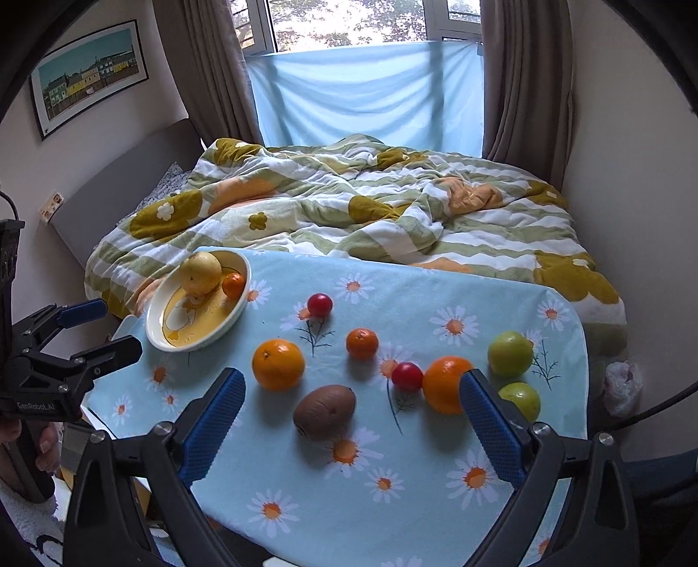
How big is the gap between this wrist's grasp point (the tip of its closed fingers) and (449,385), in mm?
137

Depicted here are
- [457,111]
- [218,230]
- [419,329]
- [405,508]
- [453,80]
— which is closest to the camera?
[405,508]

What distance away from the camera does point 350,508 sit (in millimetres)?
195

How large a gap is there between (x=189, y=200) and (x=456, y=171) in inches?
41.13

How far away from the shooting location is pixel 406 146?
131.0cm

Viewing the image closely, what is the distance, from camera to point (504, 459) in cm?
6.4

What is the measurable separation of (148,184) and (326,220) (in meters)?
1.12

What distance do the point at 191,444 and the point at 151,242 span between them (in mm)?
1066

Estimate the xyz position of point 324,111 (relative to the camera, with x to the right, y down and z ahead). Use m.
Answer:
(-0.144, -1.074, 1.265)

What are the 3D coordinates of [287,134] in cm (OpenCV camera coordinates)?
(-39.0, -102.8, 142.6)

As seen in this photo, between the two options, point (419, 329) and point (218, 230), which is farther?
point (218, 230)

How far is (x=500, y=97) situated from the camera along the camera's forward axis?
0.83 meters

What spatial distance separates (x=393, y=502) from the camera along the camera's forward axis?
0.638ft

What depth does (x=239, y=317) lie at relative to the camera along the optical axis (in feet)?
1.19

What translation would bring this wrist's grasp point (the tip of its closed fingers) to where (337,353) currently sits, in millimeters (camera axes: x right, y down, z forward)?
(-16, 28, 180)

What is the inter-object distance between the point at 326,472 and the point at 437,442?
0.11m

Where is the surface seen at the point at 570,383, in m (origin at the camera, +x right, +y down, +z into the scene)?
(0.258, 0.100, 0.222)

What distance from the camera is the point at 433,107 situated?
3.633 feet

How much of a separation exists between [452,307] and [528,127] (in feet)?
4.04

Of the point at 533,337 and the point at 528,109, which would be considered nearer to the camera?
the point at 533,337

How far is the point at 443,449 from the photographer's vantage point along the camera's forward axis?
223 millimetres

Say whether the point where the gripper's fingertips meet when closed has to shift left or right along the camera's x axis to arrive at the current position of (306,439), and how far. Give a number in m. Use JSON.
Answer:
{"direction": "left", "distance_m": 0.046}

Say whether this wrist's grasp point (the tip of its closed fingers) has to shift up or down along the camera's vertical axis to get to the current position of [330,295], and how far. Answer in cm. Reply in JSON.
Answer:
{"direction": "up", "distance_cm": 4.0}

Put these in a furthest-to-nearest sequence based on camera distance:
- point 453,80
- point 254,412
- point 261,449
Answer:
point 453,80
point 254,412
point 261,449

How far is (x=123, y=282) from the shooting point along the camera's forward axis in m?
0.73

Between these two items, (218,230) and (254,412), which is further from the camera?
(218,230)
